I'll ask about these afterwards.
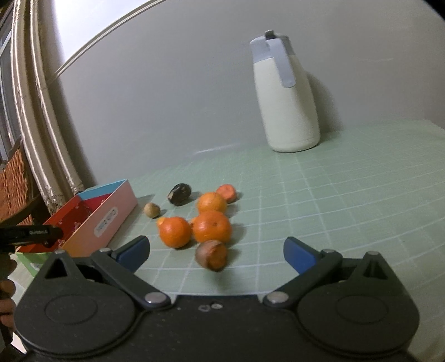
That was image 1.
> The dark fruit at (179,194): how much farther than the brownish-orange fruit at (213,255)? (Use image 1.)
159mm.
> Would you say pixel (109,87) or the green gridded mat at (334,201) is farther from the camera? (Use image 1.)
Pixel (109,87).
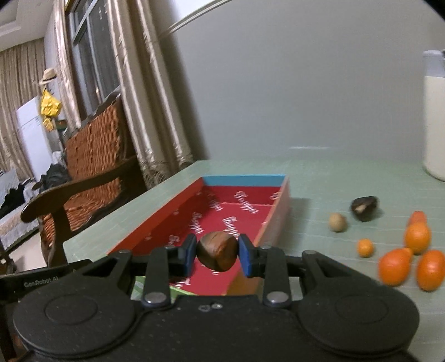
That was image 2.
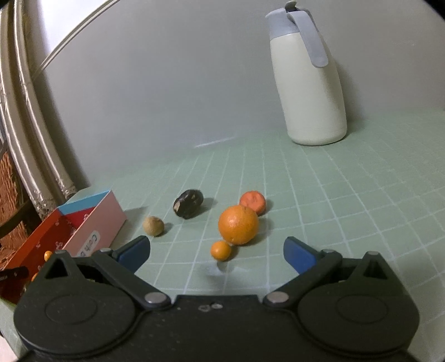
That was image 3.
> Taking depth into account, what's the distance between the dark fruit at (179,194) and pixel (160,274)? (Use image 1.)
162mm.
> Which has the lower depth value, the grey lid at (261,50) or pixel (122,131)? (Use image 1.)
The grey lid at (261,50).
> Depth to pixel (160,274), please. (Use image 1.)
212mm.
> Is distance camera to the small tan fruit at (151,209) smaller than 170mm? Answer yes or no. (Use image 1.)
No.
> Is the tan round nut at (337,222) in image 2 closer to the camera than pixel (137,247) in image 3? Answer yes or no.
No.
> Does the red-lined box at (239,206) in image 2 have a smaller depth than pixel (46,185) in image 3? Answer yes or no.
Yes.
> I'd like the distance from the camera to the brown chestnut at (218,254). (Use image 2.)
110mm.
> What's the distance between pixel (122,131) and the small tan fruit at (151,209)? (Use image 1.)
455mm.
